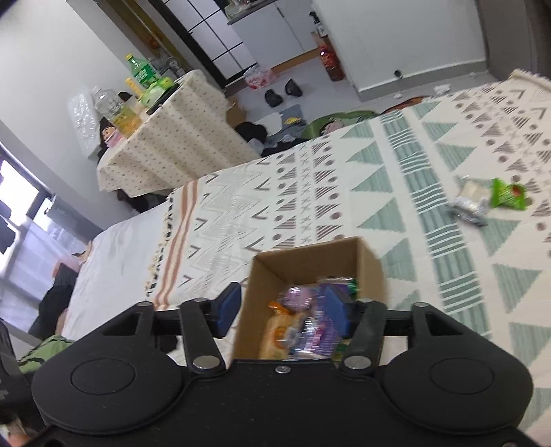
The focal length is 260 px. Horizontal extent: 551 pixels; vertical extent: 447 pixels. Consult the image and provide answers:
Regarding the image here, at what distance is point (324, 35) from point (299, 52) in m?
0.978

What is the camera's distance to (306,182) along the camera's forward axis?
21.21 inches

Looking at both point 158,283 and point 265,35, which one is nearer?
point 158,283

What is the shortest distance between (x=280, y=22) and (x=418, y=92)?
1603mm

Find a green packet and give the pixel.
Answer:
(508,194)

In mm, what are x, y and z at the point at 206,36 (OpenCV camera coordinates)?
(-931, -2309, 2394)

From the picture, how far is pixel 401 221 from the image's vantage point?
0.372 m

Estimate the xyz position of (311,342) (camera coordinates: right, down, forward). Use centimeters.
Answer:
(3.3, 13.6, 27.6)

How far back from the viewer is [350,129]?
56.4cm

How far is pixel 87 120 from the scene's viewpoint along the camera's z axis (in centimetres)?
124.3

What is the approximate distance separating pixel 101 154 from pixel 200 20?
2216mm

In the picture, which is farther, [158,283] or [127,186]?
[127,186]

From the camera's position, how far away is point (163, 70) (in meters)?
2.338

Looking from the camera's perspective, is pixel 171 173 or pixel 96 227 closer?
pixel 171 173

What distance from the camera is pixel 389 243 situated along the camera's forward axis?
1.184 feet

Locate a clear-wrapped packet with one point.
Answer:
(470, 203)

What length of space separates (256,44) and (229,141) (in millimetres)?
1940

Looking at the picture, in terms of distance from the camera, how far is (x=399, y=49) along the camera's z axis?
1.097 meters

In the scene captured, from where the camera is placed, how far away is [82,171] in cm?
126.9
